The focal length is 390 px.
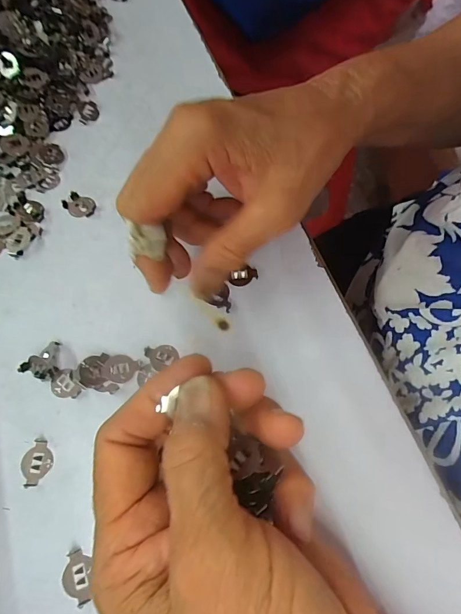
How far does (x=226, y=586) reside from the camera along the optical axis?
0.328 feet

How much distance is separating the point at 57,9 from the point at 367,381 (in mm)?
382

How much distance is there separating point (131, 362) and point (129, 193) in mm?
94

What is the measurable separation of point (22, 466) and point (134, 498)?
10.2 centimetres

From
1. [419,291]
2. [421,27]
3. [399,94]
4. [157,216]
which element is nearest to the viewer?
[157,216]

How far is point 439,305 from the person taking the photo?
0.226 metres

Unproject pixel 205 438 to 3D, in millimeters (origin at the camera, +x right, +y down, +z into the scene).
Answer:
(-8, 43, 128)

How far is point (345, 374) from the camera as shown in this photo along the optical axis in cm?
22.4

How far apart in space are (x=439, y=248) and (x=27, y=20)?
360 millimetres

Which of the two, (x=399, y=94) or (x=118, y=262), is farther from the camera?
(x=118, y=262)

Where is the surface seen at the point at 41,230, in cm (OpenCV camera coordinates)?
(-12.8, -5.2, 26.5)

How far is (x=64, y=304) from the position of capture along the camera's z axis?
0.798ft

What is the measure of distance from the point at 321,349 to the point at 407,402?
6.3cm

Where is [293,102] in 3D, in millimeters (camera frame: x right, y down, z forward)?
(29, -96, 185)

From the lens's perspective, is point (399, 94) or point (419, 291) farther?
point (419, 291)

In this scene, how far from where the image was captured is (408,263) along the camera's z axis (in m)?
0.254

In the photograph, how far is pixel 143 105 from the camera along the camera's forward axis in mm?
316

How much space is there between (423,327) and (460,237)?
0.182 ft

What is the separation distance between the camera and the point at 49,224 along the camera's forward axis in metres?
0.268

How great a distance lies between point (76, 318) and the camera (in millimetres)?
240

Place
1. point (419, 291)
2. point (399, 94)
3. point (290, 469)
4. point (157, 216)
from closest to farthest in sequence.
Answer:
point (290, 469) → point (157, 216) → point (399, 94) → point (419, 291)

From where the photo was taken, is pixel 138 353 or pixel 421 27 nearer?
pixel 138 353

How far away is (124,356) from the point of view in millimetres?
227
